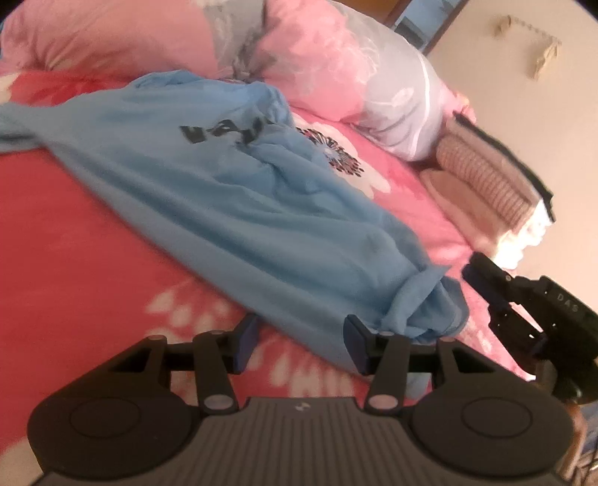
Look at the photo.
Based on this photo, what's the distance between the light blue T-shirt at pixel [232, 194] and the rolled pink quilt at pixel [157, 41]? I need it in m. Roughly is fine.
0.30
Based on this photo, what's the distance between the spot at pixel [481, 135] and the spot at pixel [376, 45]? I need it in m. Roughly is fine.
0.28
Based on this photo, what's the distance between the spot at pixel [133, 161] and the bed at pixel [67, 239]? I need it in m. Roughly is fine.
0.09
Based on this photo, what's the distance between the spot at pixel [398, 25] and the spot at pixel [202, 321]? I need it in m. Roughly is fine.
3.10
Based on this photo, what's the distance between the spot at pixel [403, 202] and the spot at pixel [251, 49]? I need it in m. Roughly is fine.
0.38
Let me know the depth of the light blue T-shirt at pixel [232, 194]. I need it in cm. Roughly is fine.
20
